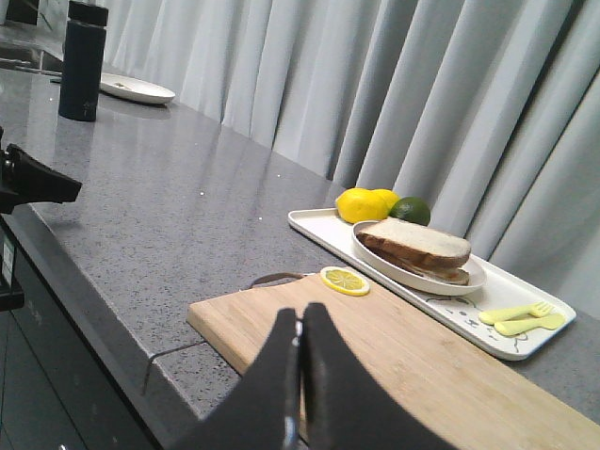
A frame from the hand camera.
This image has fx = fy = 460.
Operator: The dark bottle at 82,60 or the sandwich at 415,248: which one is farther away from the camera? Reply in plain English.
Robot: Between the sandwich at 415,248 and the dark bottle at 82,60, the one that lies farther from the camera is the dark bottle.
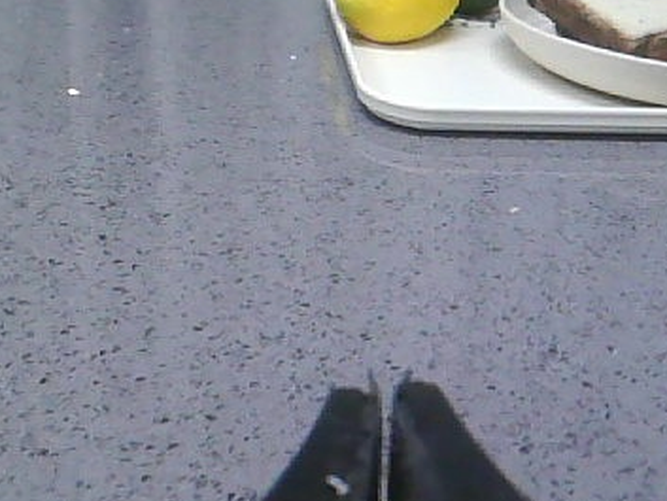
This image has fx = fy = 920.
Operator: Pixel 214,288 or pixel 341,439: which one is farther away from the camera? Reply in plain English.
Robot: Between pixel 341,439 and pixel 214,288, the one that lies farther from the camera is pixel 214,288.
